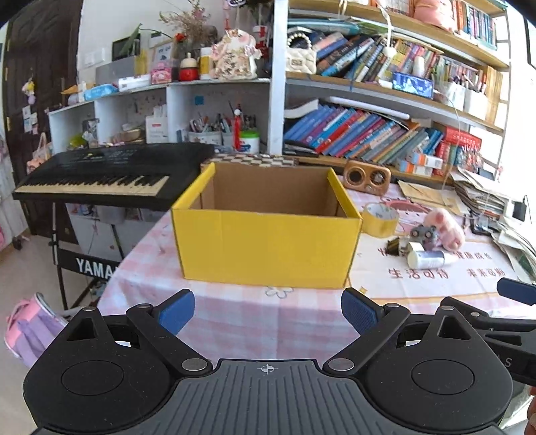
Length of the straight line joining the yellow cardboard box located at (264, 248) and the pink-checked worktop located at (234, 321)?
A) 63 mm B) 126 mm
B)

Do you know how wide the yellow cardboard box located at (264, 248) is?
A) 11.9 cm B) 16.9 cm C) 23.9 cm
C)

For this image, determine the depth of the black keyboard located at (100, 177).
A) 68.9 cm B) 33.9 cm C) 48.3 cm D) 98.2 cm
A)

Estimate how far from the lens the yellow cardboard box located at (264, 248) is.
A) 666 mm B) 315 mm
B)

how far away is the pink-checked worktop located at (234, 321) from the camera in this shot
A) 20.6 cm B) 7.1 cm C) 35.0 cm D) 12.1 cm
C)

